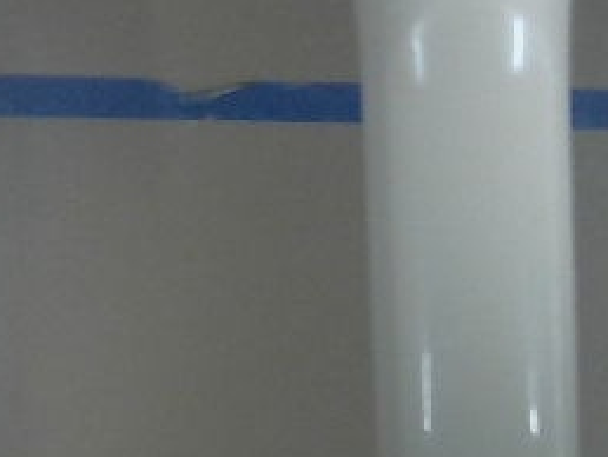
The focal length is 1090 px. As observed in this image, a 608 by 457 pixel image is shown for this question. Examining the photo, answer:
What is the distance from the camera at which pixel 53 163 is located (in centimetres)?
26.9

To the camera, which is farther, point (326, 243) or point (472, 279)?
point (326, 243)

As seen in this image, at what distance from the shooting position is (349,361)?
289mm

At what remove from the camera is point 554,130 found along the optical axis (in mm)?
120

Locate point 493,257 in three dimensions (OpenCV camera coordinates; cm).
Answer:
(2.1, 0.3, 11.8)

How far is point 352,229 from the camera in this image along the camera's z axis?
0.28 metres

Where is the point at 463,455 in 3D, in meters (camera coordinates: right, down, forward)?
(0.018, 0.025, 0.121)

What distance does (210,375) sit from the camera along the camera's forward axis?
29.0 cm

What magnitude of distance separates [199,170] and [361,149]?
1.57 inches

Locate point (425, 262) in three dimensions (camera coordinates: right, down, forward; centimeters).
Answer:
(1.3, 0.4, 11.9)

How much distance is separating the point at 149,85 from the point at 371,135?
0.483 ft

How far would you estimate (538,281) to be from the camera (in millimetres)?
119

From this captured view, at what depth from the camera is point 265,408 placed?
294 millimetres

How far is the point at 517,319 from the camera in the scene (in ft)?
0.39

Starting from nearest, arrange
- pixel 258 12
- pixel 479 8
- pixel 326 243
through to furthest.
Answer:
pixel 479 8 < pixel 258 12 < pixel 326 243

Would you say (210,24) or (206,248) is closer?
(210,24)

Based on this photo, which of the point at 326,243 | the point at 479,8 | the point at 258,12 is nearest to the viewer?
the point at 479,8

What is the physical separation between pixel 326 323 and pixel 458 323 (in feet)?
0.55

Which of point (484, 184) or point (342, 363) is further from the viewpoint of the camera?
point (342, 363)

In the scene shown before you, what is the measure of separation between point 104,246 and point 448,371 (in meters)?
0.17

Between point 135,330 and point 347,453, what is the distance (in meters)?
0.07

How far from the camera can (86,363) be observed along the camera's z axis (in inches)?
11.37

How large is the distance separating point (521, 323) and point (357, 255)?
0.16 meters
